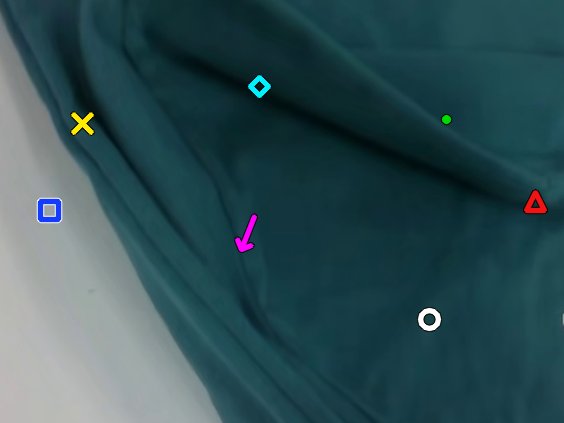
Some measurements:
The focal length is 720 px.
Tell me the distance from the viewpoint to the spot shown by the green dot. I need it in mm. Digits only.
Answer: 294
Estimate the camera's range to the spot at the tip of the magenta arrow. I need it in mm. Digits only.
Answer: 229
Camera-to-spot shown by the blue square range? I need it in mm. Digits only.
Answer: 211
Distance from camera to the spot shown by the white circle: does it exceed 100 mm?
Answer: Yes
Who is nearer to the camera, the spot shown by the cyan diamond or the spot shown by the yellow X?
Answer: spot shown by the yellow X
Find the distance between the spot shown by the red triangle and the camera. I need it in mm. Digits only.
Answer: 293
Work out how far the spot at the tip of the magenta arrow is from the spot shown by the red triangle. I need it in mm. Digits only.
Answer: 134
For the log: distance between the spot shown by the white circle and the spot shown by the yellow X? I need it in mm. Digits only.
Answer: 131
